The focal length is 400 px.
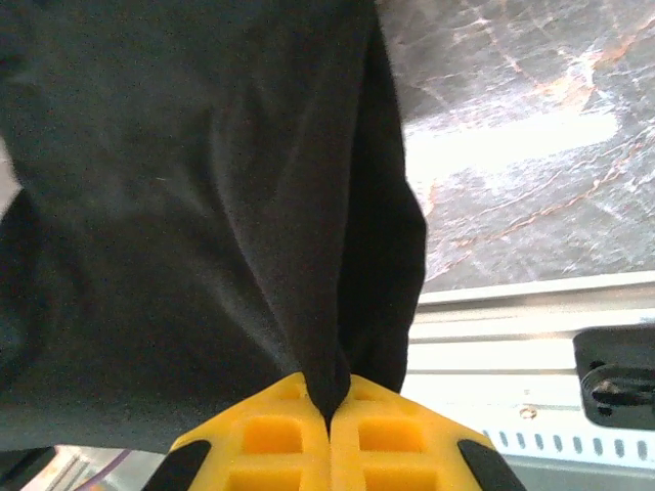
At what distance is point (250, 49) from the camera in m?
0.164

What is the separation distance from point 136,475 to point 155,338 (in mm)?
510

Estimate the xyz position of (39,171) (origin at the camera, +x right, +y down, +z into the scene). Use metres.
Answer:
(-0.173, -0.042, 0.234)

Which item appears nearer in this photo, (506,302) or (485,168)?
(485,168)

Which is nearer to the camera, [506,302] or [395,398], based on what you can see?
[395,398]

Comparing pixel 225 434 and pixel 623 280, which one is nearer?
pixel 225 434

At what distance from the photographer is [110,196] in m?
0.231

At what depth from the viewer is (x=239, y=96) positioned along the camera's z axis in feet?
0.578

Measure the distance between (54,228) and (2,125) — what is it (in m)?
0.063

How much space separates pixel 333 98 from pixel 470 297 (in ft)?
0.415

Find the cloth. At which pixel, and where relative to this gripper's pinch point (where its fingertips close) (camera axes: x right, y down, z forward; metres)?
[206, 185], offset (-0.066, -0.065, 0.115)

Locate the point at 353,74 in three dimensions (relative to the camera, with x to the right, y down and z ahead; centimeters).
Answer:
(0.8, -6.3, 14.9)

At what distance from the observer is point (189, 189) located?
0.214 meters

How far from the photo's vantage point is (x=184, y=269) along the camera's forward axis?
0.723 ft

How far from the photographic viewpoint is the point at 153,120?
0.201 metres

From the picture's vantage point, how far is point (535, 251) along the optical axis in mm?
183

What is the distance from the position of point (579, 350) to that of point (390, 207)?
13.1cm

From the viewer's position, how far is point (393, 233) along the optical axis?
17.6cm
